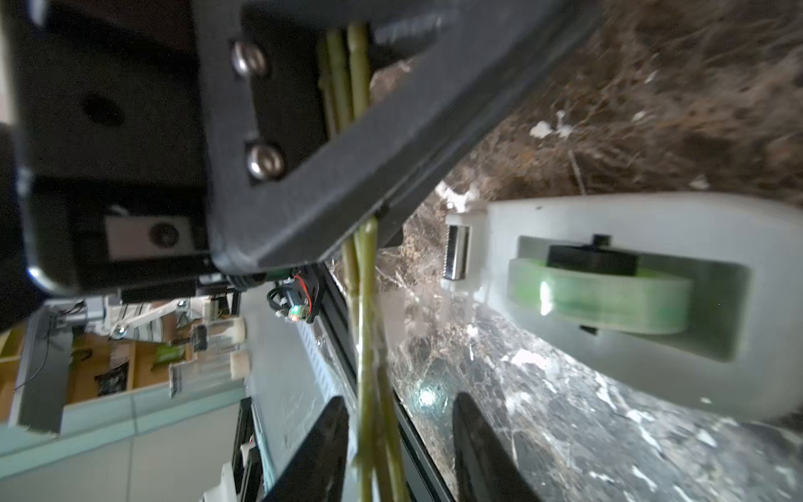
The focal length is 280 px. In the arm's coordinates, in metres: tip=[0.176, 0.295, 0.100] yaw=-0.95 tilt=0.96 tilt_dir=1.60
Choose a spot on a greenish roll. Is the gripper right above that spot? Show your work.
Greenish roll: at (642, 304)
Where the gripper would land: (531, 351)
Gap right in the picture: about 0.056 m
Gap up in the picture: about 0.037 m
Picture right, in the arm's axes = (cos(yaw), sin(yaw)) = (cos(-0.95), sin(-0.95)) = (0.582, -0.813)
Picture up, in the arm's axes = (-sin(yaw), cos(yaw)) = (0.813, 0.582)
Move = gap right * picture right + gap up * picture up = 0.056 * (0.582, -0.813) + 0.037 * (0.813, 0.582) = (0.063, -0.024) m
New position = tip + move = (0.176, 0.295) + (0.063, -0.024) = (0.239, 0.271) m
Length of the move = sqrt(0.063^2 + (-0.024)^2) = 0.067 m
Lined up (within 0.02 m)? 0.067 >= 0.02, so no
